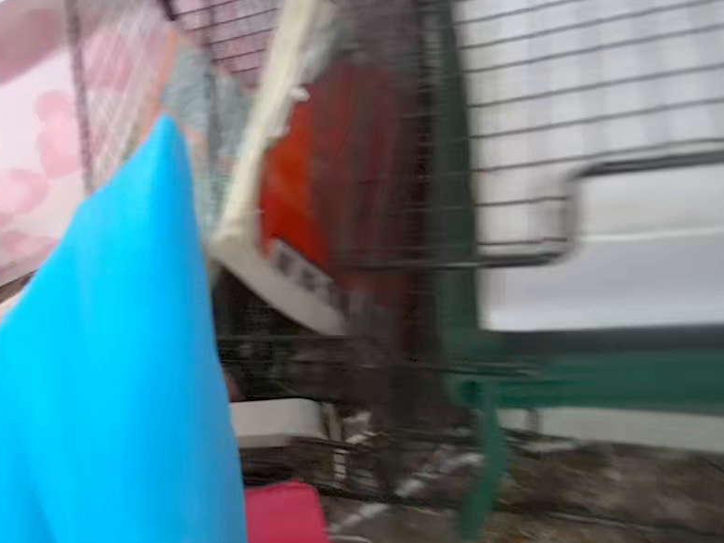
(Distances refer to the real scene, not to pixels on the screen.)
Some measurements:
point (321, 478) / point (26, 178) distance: 37.8cm.
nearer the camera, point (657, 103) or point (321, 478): Point (657, 103).
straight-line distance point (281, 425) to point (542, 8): 22.2cm.
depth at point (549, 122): 24.8cm.
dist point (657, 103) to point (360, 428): 21.8cm.
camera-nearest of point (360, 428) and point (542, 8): Point (542, 8).
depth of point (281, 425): 37.2cm.
